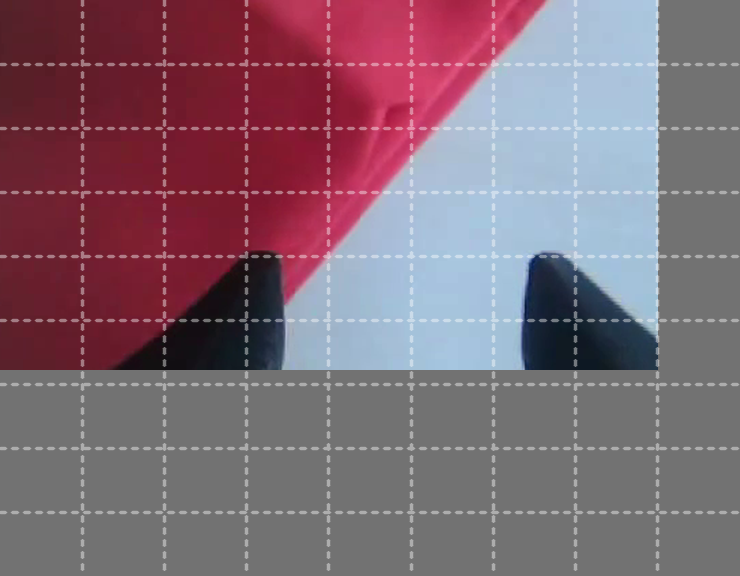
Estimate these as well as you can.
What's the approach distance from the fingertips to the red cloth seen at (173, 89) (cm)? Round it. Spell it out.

Four centimetres

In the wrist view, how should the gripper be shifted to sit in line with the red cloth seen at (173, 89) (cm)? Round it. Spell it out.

Left by five centimetres, then up by three centimetres

